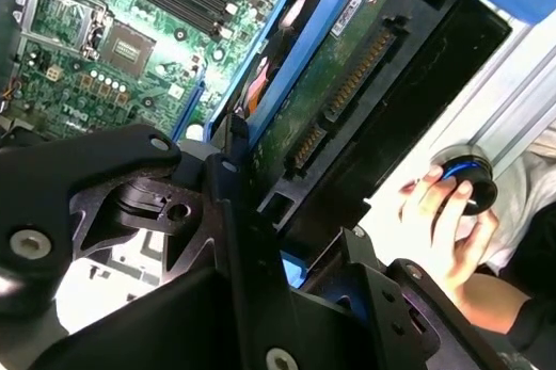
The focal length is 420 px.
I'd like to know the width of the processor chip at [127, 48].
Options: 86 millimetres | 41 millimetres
41 millimetres
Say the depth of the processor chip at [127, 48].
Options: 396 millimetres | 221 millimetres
396 millimetres
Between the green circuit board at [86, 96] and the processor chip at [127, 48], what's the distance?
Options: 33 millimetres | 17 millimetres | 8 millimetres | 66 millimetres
66 millimetres
